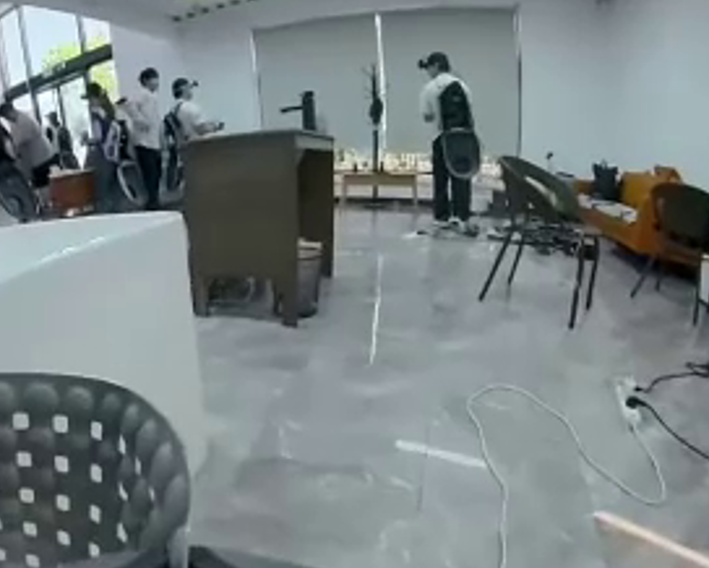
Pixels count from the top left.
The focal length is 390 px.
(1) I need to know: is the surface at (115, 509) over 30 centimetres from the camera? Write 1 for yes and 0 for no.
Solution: 0
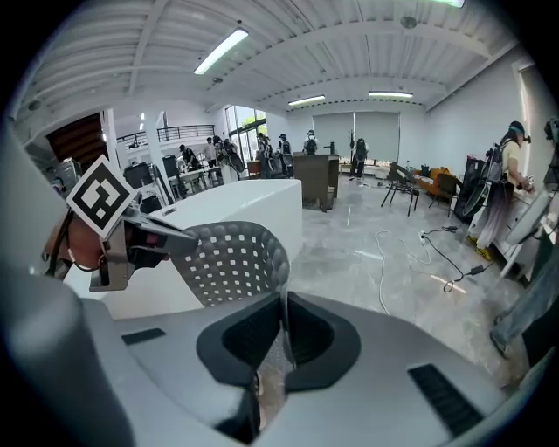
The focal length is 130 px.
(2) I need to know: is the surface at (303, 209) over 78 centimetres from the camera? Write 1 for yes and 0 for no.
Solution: 1
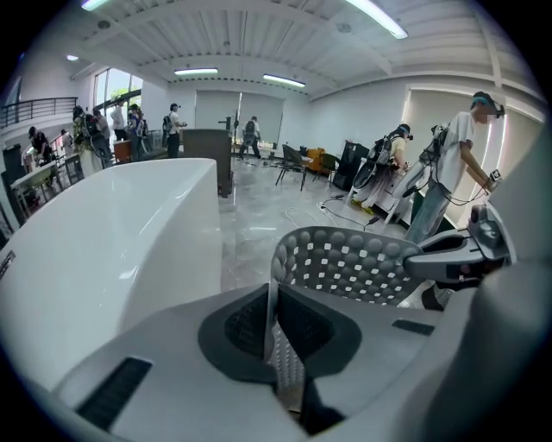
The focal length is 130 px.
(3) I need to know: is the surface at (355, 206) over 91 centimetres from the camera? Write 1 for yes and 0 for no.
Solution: 1
